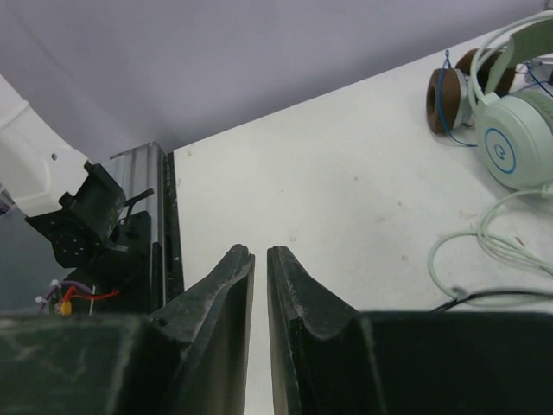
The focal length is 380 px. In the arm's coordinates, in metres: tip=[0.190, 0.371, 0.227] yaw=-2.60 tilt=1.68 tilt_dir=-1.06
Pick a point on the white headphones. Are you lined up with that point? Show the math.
White headphones: pixel (524, 133)
Where the gripper would land if lowered vertically: below the picture
Error right in the picture: about 0.217 m
Error up in the picture: about 0.203 m
Picture right, in the arm's axes = (cos(yaw), sin(yaw)) = (cos(-2.60), sin(-2.60)) = (-0.857, -0.516)
Picture up, in the arm's axes = (-sin(yaw), cos(yaw)) = (0.516, -0.857)
Move = error right * picture right + error up * picture up = 0.217 * (-0.857, -0.516) + 0.203 * (0.516, -0.857) = (-0.081, -0.286) m
Target = tip + move = (0.190, 0.371) + (-0.081, -0.286) = (0.109, 0.085) m
Distance to move = sqrt((-0.081)^2 + (-0.286)^2) = 0.297 m
Lined up (within 0.02 m)? 0.297 >= 0.02, so no
